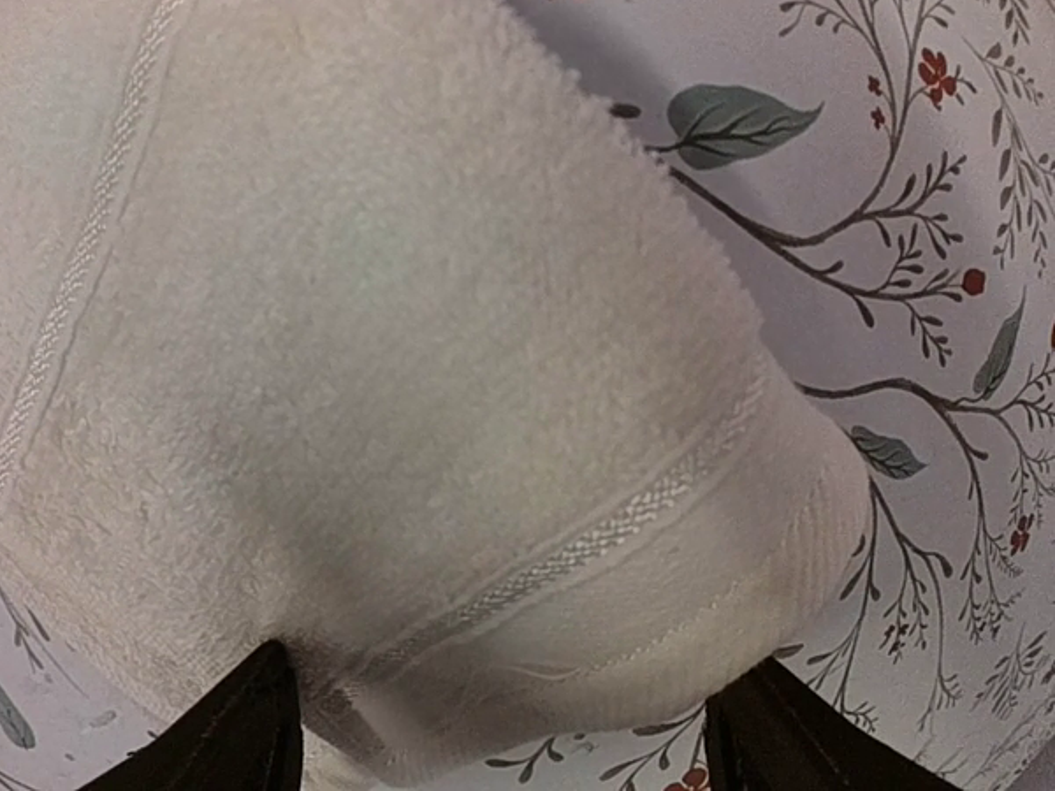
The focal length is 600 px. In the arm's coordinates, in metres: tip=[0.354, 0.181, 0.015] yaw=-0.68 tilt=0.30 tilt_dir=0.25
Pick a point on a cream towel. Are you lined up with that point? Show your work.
Cream towel: at (341, 350)
Where the gripper would land: (500, 663)
Error right in the image ~ -0.021 m
Error up in the image ~ 0.056 m
Image right, in the arm's axes = (cos(yaw), sin(yaw)) = (cos(-0.68), sin(-0.68)) = (0.778, -0.629)
Image up, in the arm's axes = (-sin(yaw), cos(yaw)) = (0.629, 0.778)
Move = error right * image right + error up * image up = -0.021 * (0.778, -0.629) + 0.056 * (0.629, 0.778) = (0.019, 0.057) m
Goal = tip + move = (0.354, 0.181) + (0.019, 0.057) = (0.373, 0.238) m
Length of the move = sqrt(0.019**2 + 0.057**2) = 0.060 m
Lined up (within 0.02 m)? 0.060 >= 0.02, so no
